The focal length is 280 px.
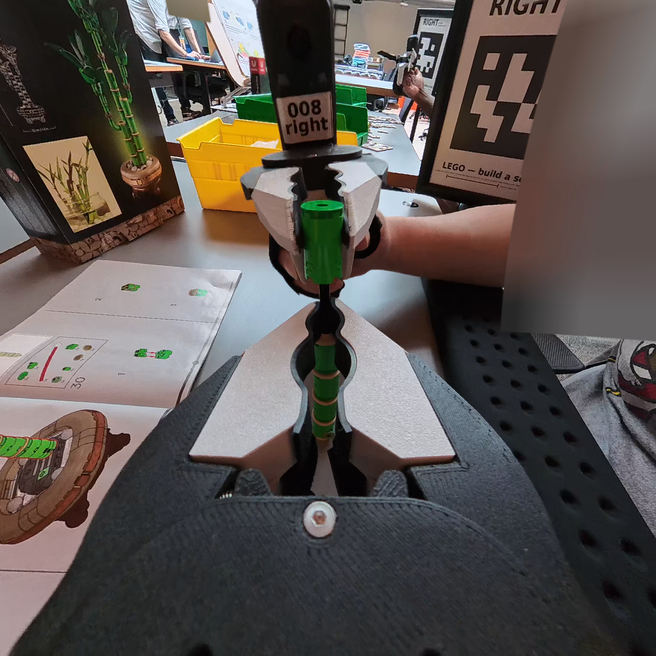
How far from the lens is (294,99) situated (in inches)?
7.47

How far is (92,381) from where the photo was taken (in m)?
0.214

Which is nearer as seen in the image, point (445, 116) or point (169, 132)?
point (445, 116)

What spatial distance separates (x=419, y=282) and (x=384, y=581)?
360mm

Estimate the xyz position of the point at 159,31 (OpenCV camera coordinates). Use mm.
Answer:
(-1891, -3328, 3094)

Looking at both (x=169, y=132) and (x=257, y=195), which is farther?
(x=169, y=132)

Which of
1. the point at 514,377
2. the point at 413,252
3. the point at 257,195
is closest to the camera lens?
the point at 257,195

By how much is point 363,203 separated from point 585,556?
0.221m

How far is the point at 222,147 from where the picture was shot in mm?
401

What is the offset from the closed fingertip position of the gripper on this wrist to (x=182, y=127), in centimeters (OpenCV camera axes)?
(-43.1, -57.9, 66.2)

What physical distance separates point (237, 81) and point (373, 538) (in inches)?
53.48

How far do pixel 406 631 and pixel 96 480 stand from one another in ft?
0.661

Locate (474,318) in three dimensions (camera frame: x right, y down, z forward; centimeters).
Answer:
(15.7, -1.0, 29.5)

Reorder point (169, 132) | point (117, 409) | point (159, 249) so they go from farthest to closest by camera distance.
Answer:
point (169, 132), point (159, 249), point (117, 409)

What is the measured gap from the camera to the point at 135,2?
3.009 meters

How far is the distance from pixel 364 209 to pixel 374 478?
10.3 cm

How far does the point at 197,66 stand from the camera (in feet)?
9.944

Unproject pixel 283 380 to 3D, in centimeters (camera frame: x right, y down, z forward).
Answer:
(-1.4, 1.6, 8.5)

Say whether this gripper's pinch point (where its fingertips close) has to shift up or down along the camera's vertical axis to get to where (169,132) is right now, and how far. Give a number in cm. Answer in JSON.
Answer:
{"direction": "up", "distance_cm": 51.6}

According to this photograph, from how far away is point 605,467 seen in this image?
189 mm

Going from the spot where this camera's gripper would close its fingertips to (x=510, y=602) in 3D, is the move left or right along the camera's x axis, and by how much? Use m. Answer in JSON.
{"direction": "right", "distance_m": 0.028}

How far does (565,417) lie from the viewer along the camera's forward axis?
21.5 cm

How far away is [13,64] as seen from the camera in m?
0.236

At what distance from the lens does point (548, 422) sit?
21.0 cm

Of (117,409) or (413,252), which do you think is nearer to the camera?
(117,409)

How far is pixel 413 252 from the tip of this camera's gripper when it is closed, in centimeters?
15.7
